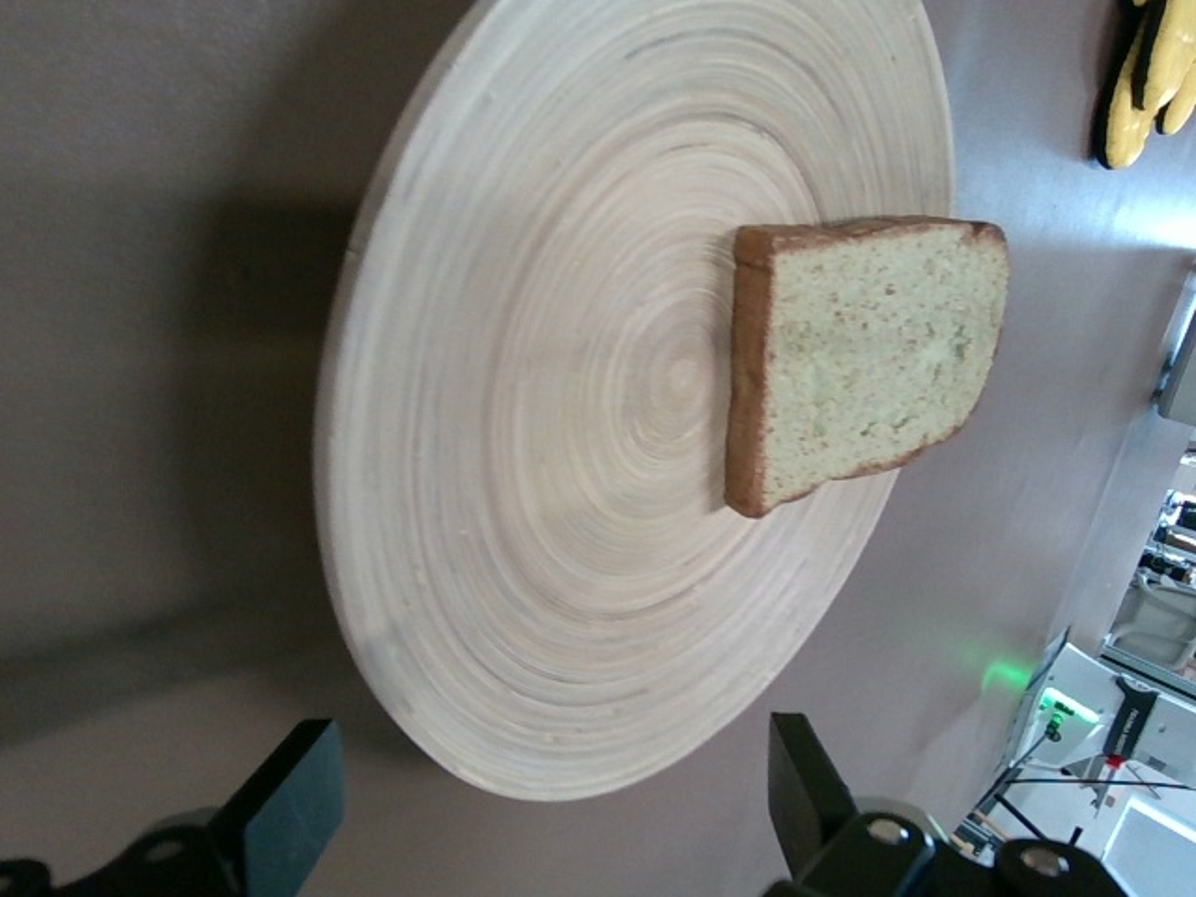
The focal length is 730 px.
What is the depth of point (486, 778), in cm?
21.9
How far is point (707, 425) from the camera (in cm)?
29.1
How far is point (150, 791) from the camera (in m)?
0.188
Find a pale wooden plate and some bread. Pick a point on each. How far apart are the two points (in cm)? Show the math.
Pale wooden plate: at (557, 608), depth ≈ 25.2 cm
Bread: at (866, 326), depth ≈ 29.1 cm
Gap in the image plane ≈ 16.1 cm
Depth gap = 29.1 − 25.2 = 3.9 cm
Total distance = √(gap in the image plane² + depth gap²) = √(16.1² + 3.9²) = 16.6 cm
